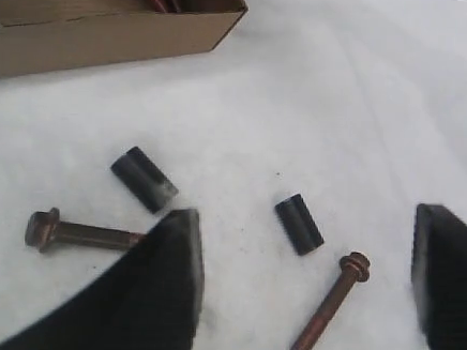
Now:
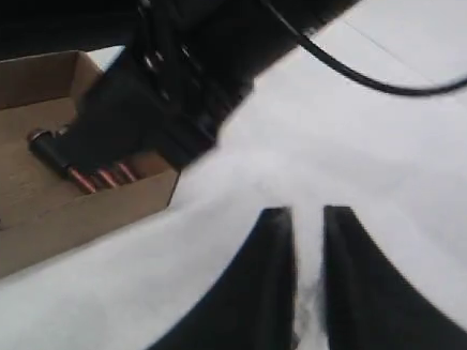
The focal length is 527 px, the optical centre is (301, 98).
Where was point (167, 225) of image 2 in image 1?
[205, 71]
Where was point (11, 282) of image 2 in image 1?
[17, 85]
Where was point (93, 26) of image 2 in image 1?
out of view
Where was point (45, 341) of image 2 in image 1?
[45, 166]
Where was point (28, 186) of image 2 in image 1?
out of view
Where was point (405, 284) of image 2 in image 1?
on the gripper
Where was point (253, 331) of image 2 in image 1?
on the gripper
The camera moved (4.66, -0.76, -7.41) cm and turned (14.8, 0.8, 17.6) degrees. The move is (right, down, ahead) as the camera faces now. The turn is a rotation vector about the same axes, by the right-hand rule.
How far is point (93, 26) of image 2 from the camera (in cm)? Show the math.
Match in image 1: out of view, so can't triangulate
Depth by eye ~ 58.5 cm
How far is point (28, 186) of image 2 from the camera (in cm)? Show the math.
Match in image 1: out of view, so can't triangulate
Depth by eye ~ 38.9 cm
